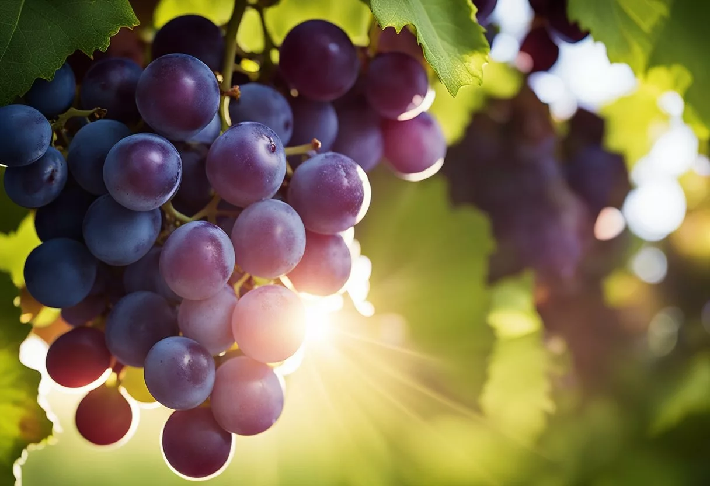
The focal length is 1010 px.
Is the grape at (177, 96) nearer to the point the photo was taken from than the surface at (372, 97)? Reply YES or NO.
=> YES.
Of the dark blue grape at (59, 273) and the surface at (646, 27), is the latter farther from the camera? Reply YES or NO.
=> YES.
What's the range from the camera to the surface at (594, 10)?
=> 26.5 cm.
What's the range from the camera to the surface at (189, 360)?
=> 22.2 cm from the camera.
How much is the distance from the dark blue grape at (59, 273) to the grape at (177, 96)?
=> Approximately 5.0 cm.
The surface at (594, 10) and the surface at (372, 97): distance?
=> 6.3 cm or so.
